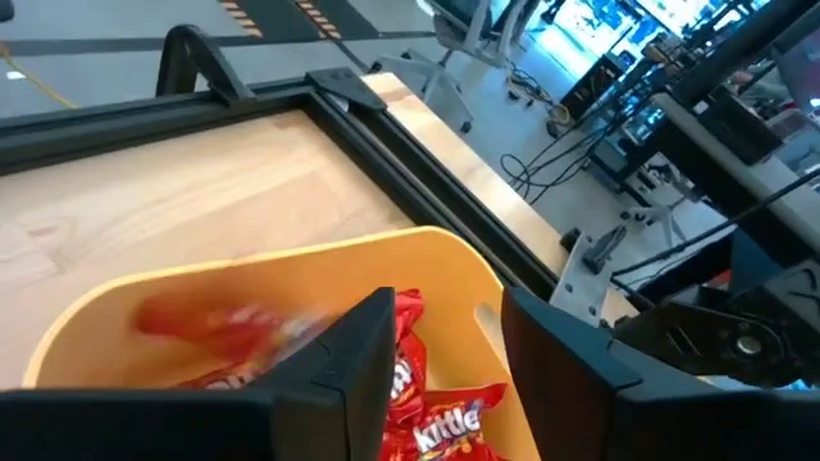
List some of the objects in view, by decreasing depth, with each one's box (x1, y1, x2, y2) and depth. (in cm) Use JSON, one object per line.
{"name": "black metal frame", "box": [0, 26, 557, 298], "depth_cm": 32.7}
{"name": "red Skittles bag", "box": [387, 289, 427, 425], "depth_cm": 23.5}
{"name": "red Skittles bag", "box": [381, 383, 506, 461], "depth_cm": 22.3}
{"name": "red Skittles bag", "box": [132, 293, 334, 389], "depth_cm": 19.5}
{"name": "orange plastic bin", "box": [24, 227, 538, 461], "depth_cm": 13.7}

